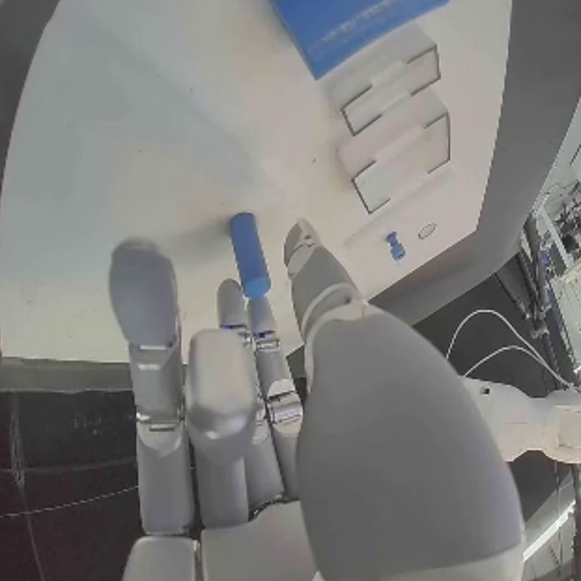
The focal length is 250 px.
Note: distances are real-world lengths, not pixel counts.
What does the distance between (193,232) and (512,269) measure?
2.770 ft

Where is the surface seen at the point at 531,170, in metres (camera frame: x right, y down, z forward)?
(0.293, -0.141, 0.219)

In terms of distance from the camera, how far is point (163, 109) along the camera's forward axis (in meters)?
0.098

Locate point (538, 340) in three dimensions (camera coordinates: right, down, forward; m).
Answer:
(0.712, 0.084, 0.495)

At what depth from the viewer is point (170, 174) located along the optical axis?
123 mm

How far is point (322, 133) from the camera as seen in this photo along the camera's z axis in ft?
0.450

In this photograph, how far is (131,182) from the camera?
11.5cm

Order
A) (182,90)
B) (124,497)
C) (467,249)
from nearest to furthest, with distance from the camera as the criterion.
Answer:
(182,90)
(467,249)
(124,497)

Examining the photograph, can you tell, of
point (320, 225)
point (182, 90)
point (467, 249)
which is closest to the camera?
point (182, 90)

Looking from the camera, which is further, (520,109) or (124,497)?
(124,497)

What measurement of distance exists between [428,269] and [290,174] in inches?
12.00

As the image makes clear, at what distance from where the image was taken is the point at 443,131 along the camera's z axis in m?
0.129

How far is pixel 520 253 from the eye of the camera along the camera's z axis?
1.860 ft

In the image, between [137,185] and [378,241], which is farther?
[378,241]

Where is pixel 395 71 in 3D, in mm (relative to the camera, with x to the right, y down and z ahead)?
(47, -89, 104)

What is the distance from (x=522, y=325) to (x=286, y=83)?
81.2cm

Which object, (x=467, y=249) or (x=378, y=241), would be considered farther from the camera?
(x=467, y=249)

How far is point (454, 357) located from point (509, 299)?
226 mm

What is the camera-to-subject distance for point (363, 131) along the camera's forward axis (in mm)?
127

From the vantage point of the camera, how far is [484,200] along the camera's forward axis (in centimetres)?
24.5

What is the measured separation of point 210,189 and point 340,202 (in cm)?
9.4

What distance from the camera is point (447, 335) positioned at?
65.5 cm

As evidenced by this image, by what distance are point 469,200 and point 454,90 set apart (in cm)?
14.7
